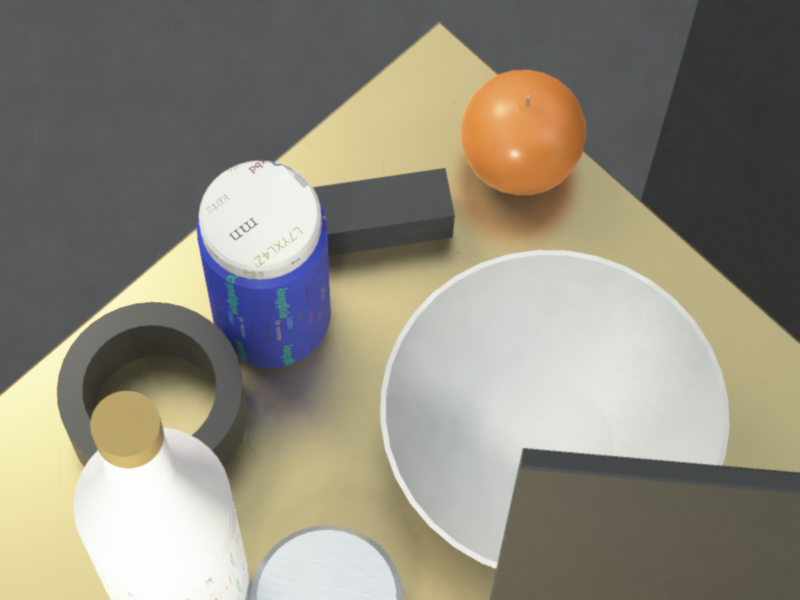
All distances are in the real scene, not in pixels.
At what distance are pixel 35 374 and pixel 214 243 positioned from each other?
0.187 meters

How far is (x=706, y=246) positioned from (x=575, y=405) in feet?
2.990

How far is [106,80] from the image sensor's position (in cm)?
219.1

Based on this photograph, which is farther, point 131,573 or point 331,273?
point 331,273

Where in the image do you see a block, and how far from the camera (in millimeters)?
(387, 211), 1198 millimeters

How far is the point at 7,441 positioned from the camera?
117.3cm

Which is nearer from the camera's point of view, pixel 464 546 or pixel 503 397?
pixel 464 546

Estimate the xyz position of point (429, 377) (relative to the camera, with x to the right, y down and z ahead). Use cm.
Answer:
(1.7, 4.5, 116.4)

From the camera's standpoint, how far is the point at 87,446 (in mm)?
1122

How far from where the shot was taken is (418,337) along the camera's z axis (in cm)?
114.8

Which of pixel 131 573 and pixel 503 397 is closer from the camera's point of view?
pixel 131 573

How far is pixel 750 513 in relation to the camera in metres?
0.735

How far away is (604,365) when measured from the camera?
1.184 meters

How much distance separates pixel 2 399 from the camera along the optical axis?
118.3 centimetres

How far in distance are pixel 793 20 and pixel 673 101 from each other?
26.8 cm

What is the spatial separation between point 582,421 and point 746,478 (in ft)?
1.535

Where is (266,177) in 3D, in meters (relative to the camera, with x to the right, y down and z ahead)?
(-0.072, -0.066, 1.079)

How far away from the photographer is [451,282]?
1.145 metres
